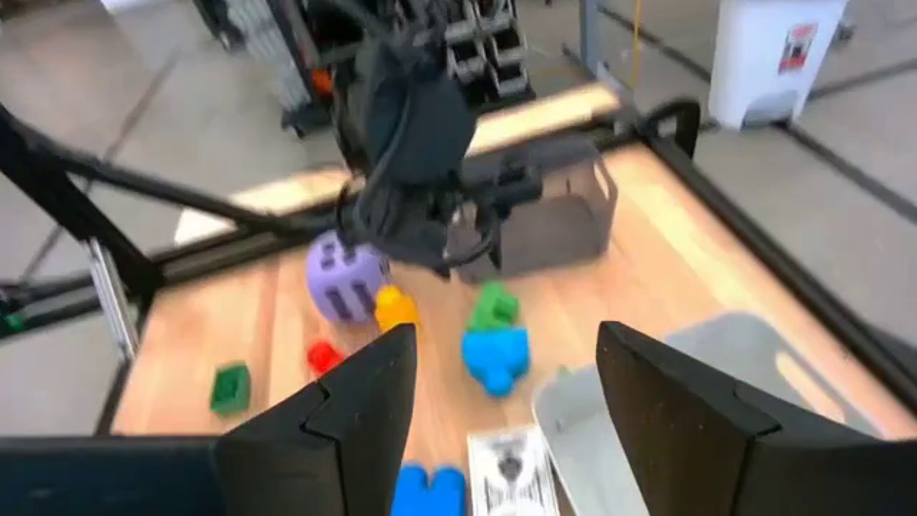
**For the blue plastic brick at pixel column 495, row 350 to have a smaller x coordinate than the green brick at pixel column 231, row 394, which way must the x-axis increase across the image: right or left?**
left

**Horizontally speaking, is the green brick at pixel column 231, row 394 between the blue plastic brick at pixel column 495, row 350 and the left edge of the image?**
yes

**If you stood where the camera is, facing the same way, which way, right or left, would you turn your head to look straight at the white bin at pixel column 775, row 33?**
right

